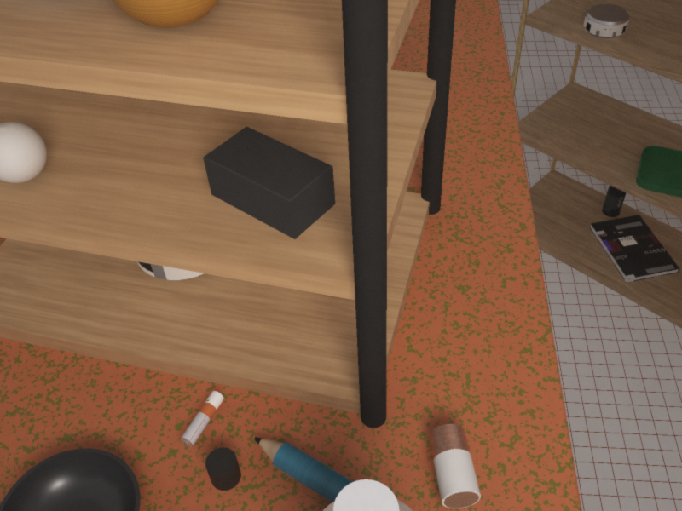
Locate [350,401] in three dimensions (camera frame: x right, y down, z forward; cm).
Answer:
(0.7, 10.8, 52.5)

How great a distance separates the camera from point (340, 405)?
53.3cm

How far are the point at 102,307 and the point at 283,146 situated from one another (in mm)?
237

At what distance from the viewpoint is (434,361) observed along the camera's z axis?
56.4cm

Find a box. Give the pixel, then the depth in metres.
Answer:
[270, 181], 0.444 metres

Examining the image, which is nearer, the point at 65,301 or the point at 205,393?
the point at 205,393

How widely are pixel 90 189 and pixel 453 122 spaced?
0.427 meters

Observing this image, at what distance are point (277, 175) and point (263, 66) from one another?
0.103 metres

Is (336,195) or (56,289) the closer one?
(336,195)

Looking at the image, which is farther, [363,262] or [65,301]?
[65,301]

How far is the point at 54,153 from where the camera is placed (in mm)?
531

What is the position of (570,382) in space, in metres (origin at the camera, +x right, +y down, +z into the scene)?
(0.514, 0.285, 1.590)

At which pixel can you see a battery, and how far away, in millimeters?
(202,418), 525 millimeters

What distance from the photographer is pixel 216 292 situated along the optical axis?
0.604 metres

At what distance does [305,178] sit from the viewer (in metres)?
0.445

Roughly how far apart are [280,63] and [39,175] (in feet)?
0.813

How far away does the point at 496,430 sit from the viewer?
519 millimetres

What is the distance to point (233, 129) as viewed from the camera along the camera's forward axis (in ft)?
1.783

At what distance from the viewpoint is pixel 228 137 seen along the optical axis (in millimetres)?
536
